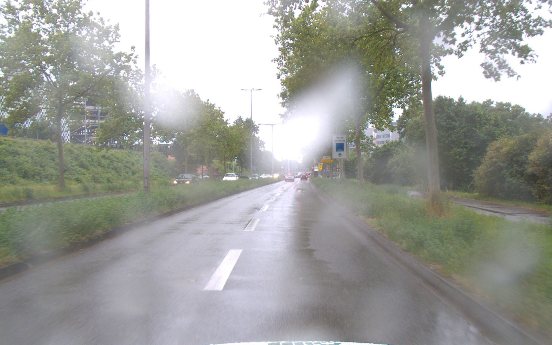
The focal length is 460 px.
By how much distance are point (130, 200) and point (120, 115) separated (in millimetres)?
30104

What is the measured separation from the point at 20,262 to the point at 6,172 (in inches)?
1636

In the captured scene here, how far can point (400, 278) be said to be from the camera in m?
6.87

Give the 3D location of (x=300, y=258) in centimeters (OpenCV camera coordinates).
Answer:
(36, 148, 812)

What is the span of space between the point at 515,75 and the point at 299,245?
7729 millimetres

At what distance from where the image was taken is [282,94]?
1567 inches

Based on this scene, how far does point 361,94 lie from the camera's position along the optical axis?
27367 mm

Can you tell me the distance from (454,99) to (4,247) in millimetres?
32509

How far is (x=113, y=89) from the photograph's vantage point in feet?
92.3

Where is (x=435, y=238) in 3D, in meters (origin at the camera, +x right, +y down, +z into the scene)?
(2.60, 1.10, 7.79)

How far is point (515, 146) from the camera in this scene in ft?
72.1

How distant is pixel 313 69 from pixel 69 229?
20.1m

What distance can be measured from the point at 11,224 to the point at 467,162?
3058 centimetres

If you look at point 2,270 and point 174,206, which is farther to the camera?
point 174,206

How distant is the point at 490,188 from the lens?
24.8m

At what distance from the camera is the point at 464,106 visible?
33801 millimetres

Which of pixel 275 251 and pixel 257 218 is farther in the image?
pixel 257 218

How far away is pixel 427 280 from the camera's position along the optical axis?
6588 mm

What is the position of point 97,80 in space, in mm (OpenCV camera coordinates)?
(-10598, -4941, 26952)

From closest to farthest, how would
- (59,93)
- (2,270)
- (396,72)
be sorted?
(2,270) < (396,72) < (59,93)

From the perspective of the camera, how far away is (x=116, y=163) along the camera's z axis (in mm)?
70102

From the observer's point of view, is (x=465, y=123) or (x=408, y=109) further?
(x=465, y=123)

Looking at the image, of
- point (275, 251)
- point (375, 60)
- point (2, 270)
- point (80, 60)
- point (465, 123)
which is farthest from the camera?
point (465, 123)
